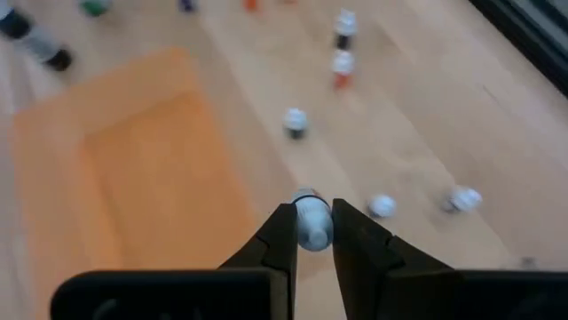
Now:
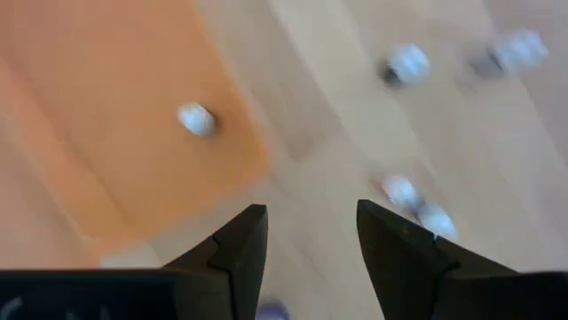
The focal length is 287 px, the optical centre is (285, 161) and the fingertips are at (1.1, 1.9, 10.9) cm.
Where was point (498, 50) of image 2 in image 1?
[452, 195]
